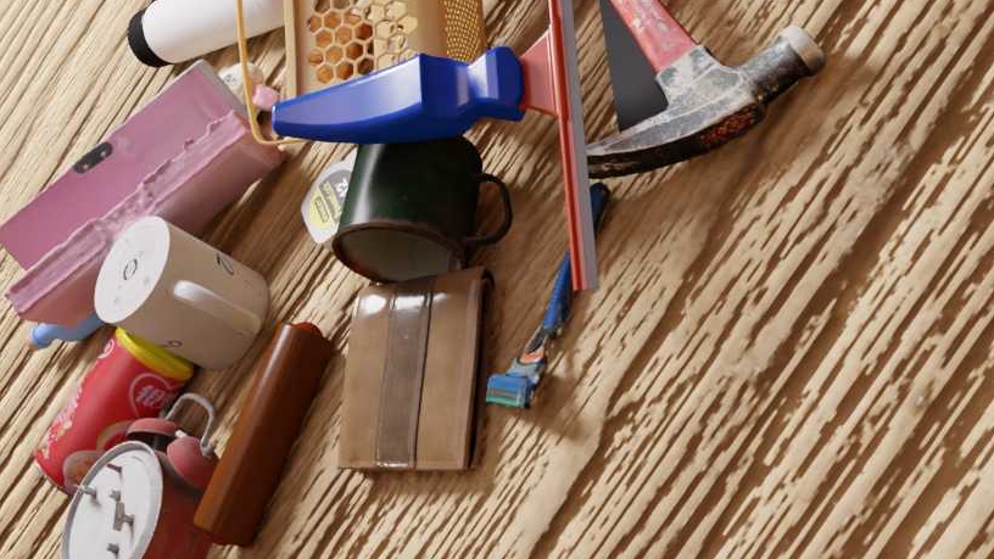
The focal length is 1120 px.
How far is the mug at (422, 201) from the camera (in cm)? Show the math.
Edges: (339, 219), (512, 218)
Real span ≈ 10.8 cm
Apparent span = sqrt((512 - 339)^2 + (219 - 218)^2) = 173 px
Distance = focal length * real span / apparent span = 1120 * 10.8 / 173 = 69.9 cm
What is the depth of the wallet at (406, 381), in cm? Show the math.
Edges: (423, 278), (401, 470)
Real span ≈ 11.6 cm
Apparent span = sqrt((423 - 401)^2 + (470 - 278)^2) = 193 px
Distance = focal length * real span / apparent span = 1120 * 11.6 / 193 = 67.3 cm
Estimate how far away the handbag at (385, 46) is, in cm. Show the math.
Edges: (291, 54), (483, 16)
Real span ≈ 14.8 cm
Apparent span = sqrt((483 - 291)^2 + (54 - 16)^2) = 196 px
Distance = focal length * real span / apparent span = 1120 * 14.8 / 196 = 84.6 cm
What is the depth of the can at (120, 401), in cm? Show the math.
Edges: (157, 347), (59, 490)
Real span ≈ 13.1 cm
Apparent span = sqrt((157 - 59)^2 + (490 - 347)^2) = 173 px
Distance = focal length * real span / apparent span = 1120 * 13.1 / 173 = 84.8 cm
